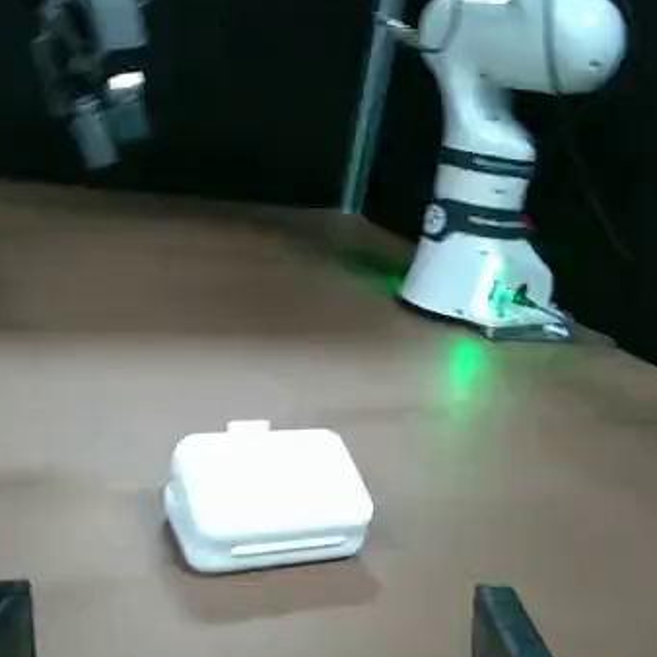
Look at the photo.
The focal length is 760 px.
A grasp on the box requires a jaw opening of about 11.5 cm.
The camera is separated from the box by 41.4 cm.
